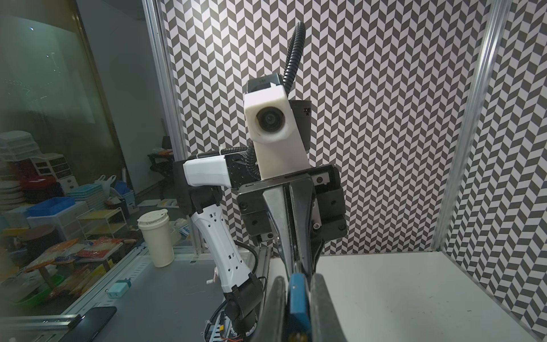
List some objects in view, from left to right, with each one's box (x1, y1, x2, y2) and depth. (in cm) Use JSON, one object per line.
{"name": "black smartphone", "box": [59, 306, 117, 342], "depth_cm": 52.1}
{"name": "white plastic bucket", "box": [137, 209, 174, 267], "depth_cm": 65.2}

